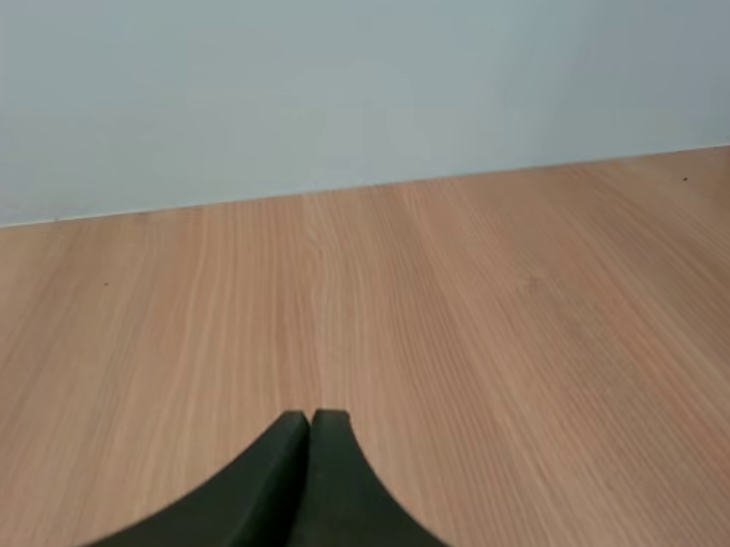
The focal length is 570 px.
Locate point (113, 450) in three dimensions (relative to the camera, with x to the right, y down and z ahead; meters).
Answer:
(-0.122, 0.086, 0.276)

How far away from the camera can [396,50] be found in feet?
1.419

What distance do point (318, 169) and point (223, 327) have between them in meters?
0.184

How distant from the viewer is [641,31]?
1.493ft

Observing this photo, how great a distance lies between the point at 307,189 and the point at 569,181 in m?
0.226

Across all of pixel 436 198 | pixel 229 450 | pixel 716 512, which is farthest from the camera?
pixel 436 198

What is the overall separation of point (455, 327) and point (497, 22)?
24.8 centimetres

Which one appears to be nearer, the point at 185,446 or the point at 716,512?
the point at 716,512

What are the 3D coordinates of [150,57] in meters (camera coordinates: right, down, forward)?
(-0.153, -0.154, 0.407)

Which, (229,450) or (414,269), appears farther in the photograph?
(414,269)

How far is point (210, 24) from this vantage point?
400mm

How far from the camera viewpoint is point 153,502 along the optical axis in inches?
9.88

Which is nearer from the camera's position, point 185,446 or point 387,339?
point 185,446

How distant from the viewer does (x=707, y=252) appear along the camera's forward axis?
386 mm

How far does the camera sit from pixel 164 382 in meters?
0.313

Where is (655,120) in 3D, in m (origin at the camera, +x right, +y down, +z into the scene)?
(0.263, -0.138, 0.505)

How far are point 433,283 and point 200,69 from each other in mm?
231

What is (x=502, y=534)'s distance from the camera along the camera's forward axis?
22.8 centimetres

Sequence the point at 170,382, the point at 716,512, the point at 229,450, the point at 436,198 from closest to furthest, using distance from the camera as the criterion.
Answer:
1. the point at 716,512
2. the point at 229,450
3. the point at 170,382
4. the point at 436,198

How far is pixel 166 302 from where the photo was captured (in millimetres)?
372

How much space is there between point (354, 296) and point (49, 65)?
10.63 inches

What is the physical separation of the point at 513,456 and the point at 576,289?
14.2 centimetres

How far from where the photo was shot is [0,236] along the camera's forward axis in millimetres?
454
